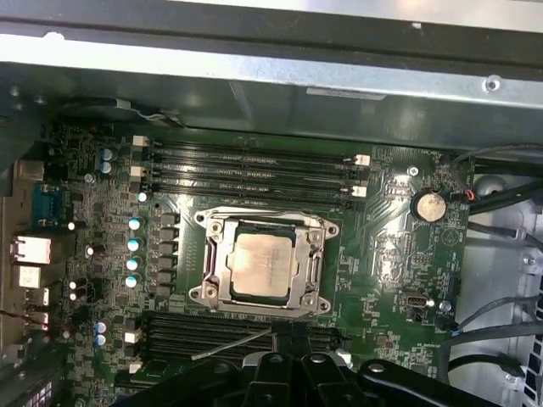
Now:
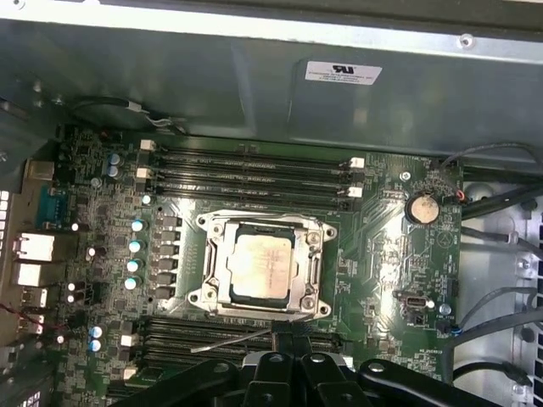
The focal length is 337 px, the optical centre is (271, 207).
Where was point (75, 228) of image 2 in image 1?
[71, 227]
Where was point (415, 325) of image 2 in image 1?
[414, 321]
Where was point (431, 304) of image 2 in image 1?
[431, 303]
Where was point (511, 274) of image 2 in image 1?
[515, 269]
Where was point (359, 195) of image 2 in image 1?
[363, 194]
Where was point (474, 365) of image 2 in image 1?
[470, 357]
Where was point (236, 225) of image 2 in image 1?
[235, 223]
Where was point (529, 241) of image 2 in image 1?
[536, 237]
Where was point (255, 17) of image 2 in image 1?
[247, 55]
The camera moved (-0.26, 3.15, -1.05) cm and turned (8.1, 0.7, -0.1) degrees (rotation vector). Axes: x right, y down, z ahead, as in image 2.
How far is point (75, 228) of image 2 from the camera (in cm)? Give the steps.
Match in image 1: (71, 227)
Lens distortion: small
With the camera's turn undone = (71, 227) rotated by (-8.1, -0.7, 0.1) degrees = (61, 276)
Disparity in y = 276 - 228 = 48 px
Pixels from centre = 276 - 207 = 69 px
Depth = (focal length × move down - pixels from centre × move ahead) / disparity = (337 × 3.15 - 69 × (-1.05)) / 48 = (1061.55 - (-72.45)) / 48 = 1134 / 48 = 23.6 cm
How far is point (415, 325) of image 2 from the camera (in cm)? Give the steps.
Match in image 1: (414, 321)
Lens distortion: small
With the camera's turn undone = (414, 321) rotated by (-8.1, -0.7, 0.1) degrees = (417, 377)
Disparity in y = 377 - 325 = 52 px
Pixels from centre = 377 - 207 = 170 px
Depth = (focal length × move down - pixels from centre × move ahead) / disparity = (337 × 3.15 - 170 × (-1.05)) / 52 = (1061.55 - (-178.5)) / 52 = 1240.05 / 52 = 23.8 cm
